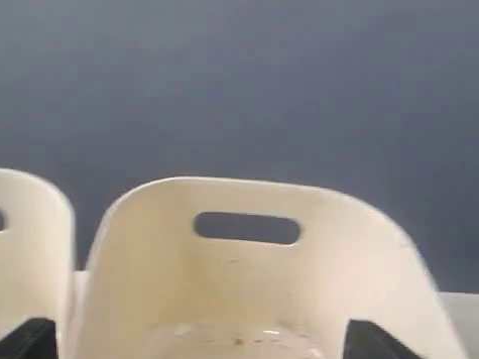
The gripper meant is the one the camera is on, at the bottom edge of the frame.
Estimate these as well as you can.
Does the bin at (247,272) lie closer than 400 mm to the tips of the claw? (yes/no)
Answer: yes
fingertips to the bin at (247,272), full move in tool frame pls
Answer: 34 mm to the right, 91 mm down and 226 mm forward
